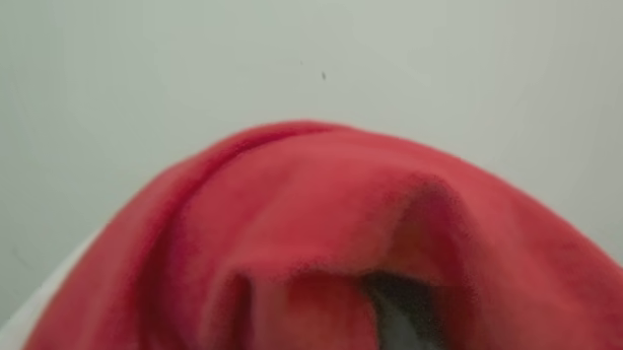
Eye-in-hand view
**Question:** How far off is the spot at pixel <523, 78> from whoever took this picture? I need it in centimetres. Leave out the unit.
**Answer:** 58.3

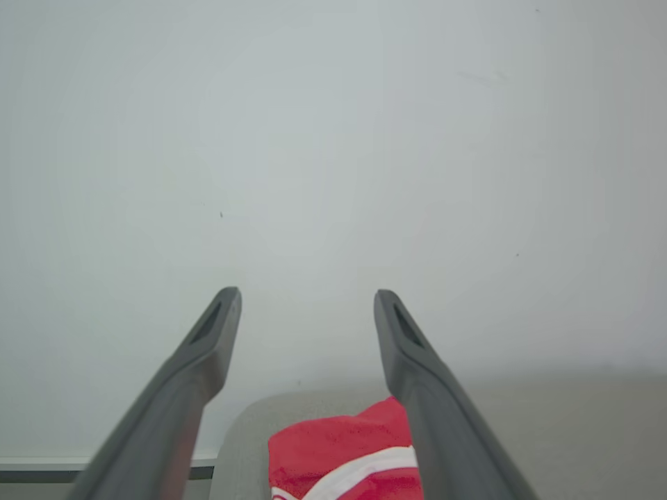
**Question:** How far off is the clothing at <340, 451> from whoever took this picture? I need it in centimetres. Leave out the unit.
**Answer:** 33.5

